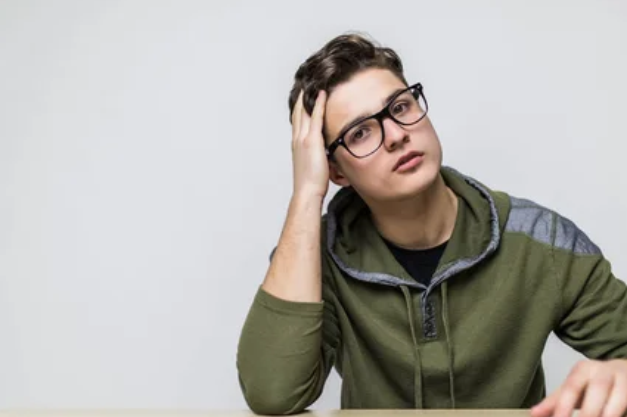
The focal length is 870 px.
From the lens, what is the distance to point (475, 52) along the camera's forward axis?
2.25 metres

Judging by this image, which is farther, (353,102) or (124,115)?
(124,115)

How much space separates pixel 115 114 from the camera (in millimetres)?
2335

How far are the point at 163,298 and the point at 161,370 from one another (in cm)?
19

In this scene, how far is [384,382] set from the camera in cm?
162

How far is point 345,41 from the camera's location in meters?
1.73

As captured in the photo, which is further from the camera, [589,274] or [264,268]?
[264,268]

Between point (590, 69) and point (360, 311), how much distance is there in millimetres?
1047

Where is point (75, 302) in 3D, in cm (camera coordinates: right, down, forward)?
(-63, 25, 234)

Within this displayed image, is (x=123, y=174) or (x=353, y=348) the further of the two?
(x=123, y=174)

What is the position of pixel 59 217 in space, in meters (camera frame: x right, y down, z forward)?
(-0.68, 0.02, 2.34)

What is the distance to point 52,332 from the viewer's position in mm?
2353

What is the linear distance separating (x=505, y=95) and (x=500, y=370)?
0.88m

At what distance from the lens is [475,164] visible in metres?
2.22

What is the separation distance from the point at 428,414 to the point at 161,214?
127 cm

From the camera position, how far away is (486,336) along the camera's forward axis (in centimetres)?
154

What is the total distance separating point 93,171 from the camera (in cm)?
233

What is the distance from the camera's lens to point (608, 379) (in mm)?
1000

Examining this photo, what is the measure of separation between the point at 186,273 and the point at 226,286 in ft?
0.37

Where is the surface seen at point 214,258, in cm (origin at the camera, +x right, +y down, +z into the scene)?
(-26, 13, 230)

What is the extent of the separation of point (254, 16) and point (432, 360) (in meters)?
1.16
